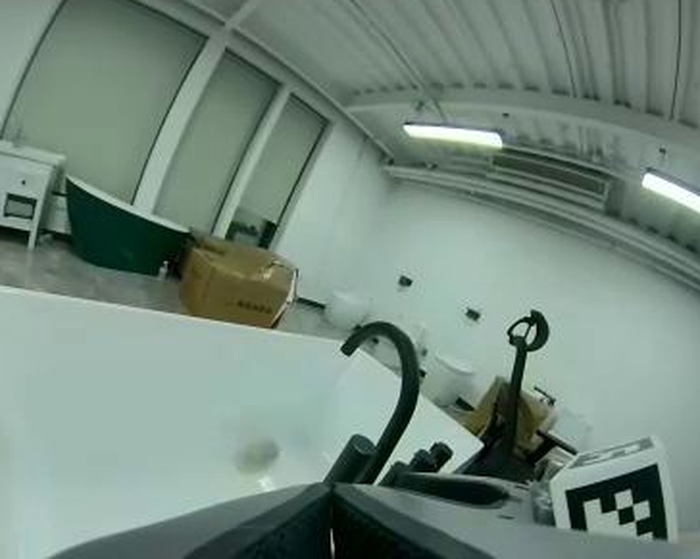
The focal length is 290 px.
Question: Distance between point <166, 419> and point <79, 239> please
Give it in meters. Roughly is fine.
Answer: roughly 2.52 m

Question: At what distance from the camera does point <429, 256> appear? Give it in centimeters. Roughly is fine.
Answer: Close to 429 cm.

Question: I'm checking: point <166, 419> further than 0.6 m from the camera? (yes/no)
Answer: yes

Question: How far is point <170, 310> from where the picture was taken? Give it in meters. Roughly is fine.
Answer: That's 2.12 m.

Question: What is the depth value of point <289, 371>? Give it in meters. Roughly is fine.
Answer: Roughly 1.06 m from the viewpoint.

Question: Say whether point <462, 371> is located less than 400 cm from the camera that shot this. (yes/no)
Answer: yes

